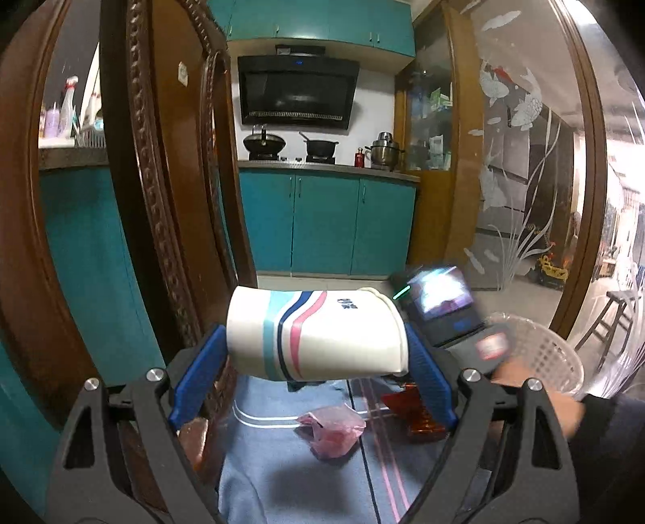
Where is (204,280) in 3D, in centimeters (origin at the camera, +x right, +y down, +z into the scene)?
(-11.1, 2.1, 23.6)

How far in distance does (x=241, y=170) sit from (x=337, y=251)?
84.9 centimetres

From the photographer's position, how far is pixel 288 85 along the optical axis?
5.077 ft

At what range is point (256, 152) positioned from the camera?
5.321 ft

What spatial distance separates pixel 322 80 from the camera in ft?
4.974

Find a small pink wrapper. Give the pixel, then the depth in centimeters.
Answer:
(333,431), 20.7 centimeters

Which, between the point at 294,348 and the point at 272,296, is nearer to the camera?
the point at 294,348

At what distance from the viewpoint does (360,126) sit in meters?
1.893

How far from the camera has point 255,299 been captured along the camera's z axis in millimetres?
123

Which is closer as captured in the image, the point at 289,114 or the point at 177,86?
the point at 177,86

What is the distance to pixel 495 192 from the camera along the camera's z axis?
83.9cm

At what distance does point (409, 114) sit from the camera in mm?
1751

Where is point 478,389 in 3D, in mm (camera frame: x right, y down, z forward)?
(55, 43, 60)

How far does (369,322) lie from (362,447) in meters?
0.240

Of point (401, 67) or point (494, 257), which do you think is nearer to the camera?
point (494, 257)

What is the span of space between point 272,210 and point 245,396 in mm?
1400

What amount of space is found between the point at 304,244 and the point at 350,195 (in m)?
0.449

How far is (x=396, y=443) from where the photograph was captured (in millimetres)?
238
